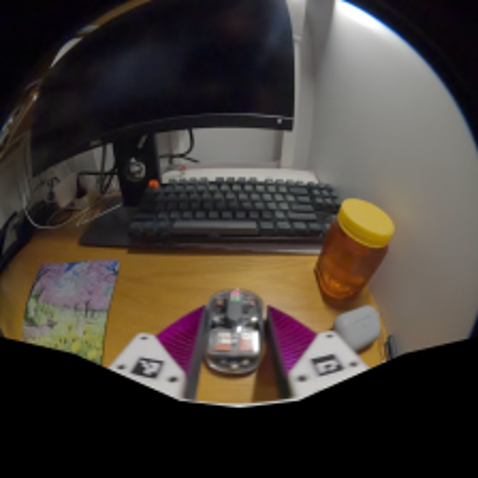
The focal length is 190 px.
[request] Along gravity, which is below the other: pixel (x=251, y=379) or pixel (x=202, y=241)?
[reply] pixel (x=251, y=379)
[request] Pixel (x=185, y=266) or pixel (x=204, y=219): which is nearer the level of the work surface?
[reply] pixel (x=185, y=266)
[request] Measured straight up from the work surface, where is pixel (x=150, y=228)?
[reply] approximately 5 cm
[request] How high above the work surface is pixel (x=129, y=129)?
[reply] approximately 19 cm
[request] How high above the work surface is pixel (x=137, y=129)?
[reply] approximately 19 cm
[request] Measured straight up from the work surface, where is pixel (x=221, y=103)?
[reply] approximately 21 cm
